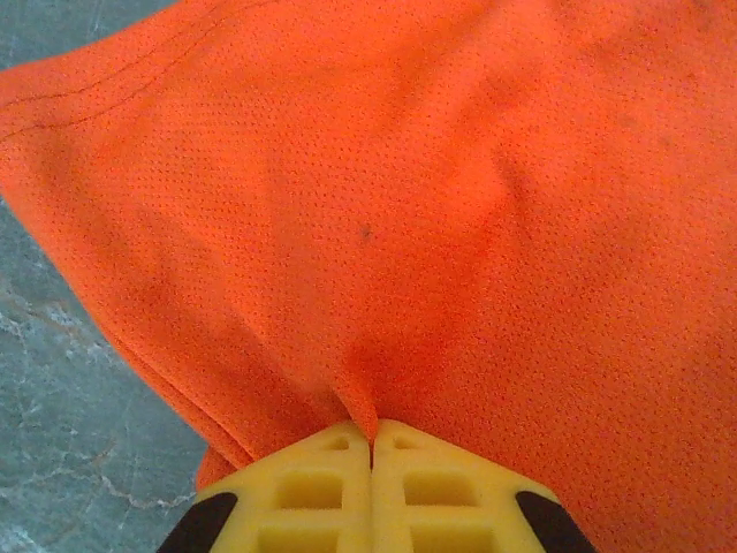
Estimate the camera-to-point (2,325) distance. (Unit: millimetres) 99 mm
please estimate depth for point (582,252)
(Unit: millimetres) 98 mm
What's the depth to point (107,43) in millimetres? 107 mm
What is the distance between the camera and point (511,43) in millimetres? 101 mm
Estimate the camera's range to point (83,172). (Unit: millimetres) 101 mm
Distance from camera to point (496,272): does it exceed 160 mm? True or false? false
